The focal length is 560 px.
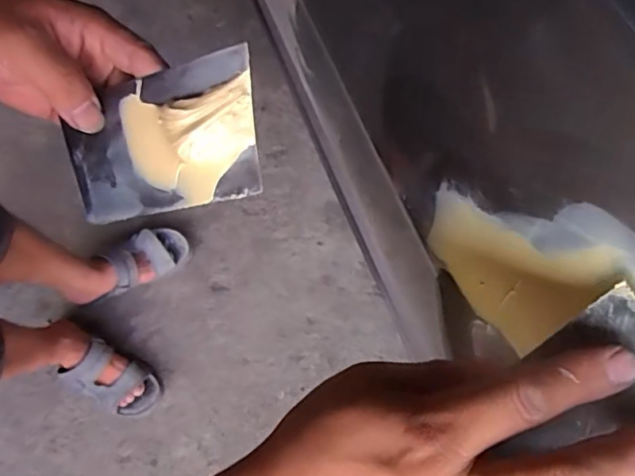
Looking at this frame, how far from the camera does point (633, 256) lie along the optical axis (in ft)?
0.733

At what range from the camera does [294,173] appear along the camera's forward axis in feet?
4.027

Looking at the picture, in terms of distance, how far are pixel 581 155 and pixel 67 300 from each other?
1089 millimetres

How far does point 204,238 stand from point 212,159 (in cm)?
91.4

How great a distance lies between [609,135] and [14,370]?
0.912 metres

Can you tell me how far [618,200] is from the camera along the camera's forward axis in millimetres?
227

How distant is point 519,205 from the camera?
264mm

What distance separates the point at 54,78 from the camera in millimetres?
297

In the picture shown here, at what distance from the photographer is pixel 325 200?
1.212 meters

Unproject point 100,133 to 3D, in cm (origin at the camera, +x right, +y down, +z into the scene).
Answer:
(-12.6, -6.0, 32.7)

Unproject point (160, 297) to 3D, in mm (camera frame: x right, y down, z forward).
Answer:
(-321, 123, 1155)

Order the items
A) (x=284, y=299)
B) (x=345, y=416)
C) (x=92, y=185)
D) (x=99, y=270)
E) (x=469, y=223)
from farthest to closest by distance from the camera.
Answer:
(x=284, y=299)
(x=99, y=270)
(x=92, y=185)
(x=469, y=223)
(x=345, y=416)

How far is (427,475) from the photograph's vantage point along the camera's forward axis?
194 millimetres

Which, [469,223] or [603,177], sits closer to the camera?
[603,177]

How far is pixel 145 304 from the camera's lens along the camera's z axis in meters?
1.150

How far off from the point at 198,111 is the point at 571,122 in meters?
0.174

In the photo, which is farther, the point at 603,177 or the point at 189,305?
the point at 189,305

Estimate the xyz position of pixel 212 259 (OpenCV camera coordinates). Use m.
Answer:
(-0.218, 0.044, 1.173)

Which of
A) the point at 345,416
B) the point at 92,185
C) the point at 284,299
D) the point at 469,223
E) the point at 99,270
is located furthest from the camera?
the point at 284,299

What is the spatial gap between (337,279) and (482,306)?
2.872 ft

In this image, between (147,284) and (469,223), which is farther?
(147,284)

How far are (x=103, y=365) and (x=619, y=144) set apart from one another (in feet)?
3.393

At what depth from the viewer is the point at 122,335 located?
3.733 ft
